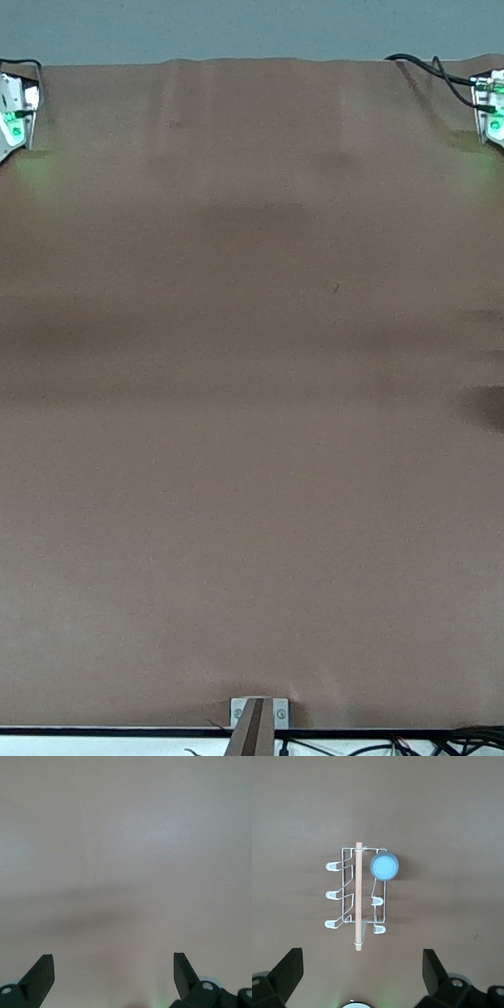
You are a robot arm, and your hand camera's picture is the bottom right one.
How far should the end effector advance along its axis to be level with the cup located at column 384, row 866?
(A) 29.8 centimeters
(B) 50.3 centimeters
A

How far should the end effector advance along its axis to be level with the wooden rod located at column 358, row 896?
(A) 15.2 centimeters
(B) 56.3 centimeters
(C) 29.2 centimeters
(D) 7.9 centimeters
C

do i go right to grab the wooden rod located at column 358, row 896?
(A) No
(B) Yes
A

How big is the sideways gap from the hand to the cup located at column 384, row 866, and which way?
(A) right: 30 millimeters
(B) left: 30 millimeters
A

